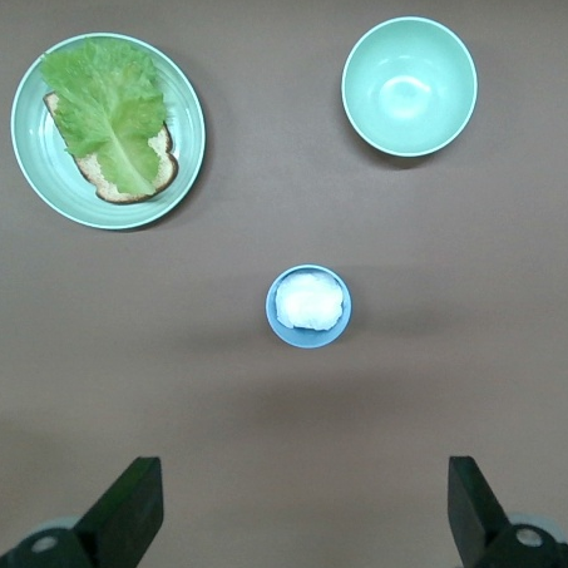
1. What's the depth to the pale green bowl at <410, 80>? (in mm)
About 520mm.
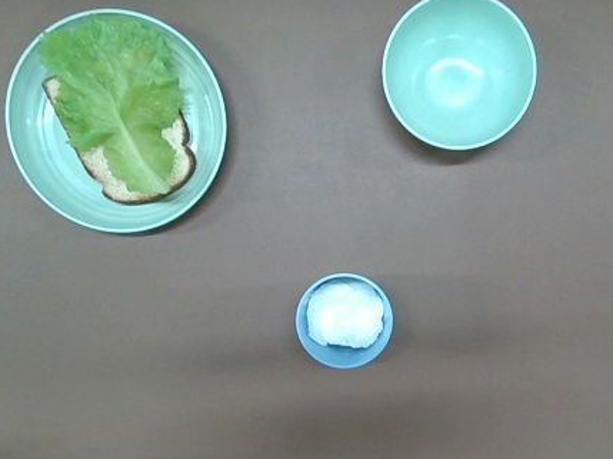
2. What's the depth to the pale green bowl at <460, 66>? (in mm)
About 521mm.
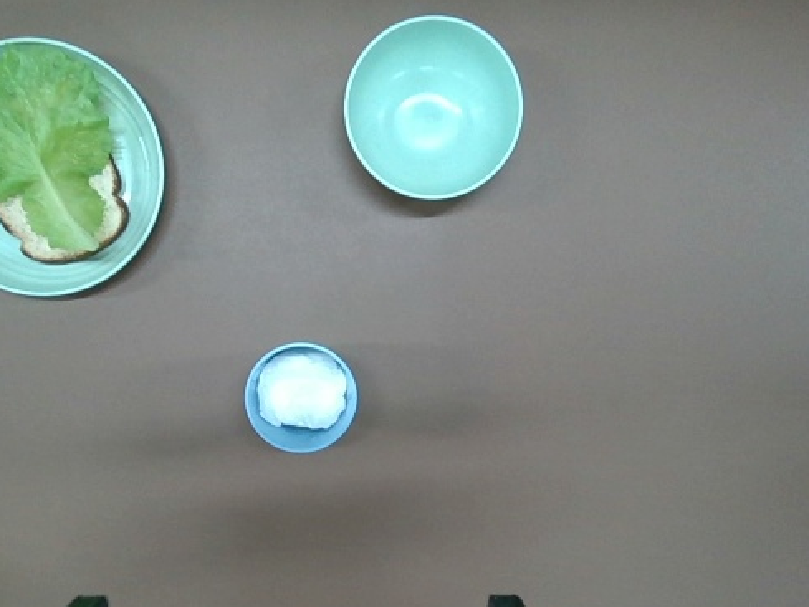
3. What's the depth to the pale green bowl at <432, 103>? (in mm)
About 520mm.
